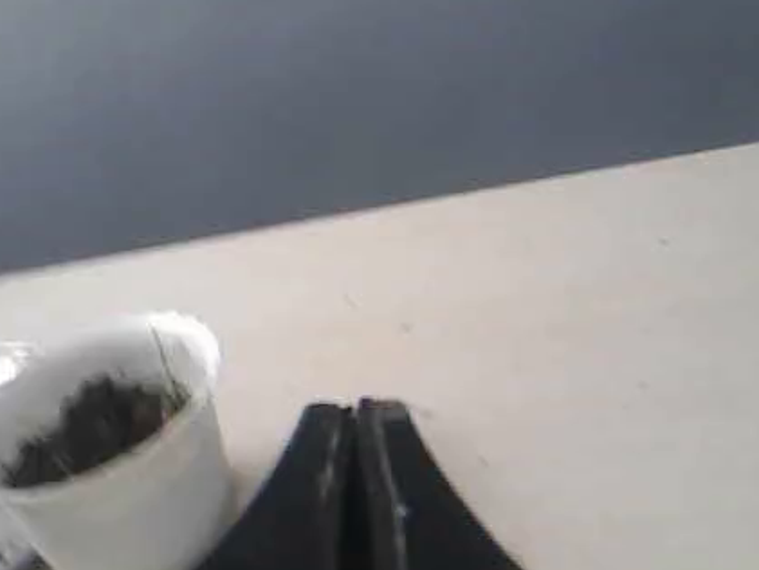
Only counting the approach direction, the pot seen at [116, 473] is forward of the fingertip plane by 197 millimetres.
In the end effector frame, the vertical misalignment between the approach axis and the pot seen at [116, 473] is 142 millimetres down.
